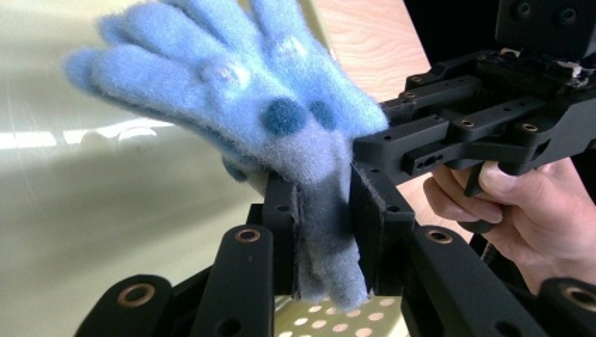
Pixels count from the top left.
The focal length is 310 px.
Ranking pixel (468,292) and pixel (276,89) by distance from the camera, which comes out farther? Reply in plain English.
Of pixel (468,292) and pixel (276,89), the camera is farther from pixel (276,89).
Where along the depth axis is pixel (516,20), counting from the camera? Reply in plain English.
Pixel (516,20) sits 152 mm from the camera.
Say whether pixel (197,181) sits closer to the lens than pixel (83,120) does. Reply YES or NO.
NO
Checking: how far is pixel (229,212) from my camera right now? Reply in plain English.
Pixel (229,212) has a depth from the camera of 211 mm.
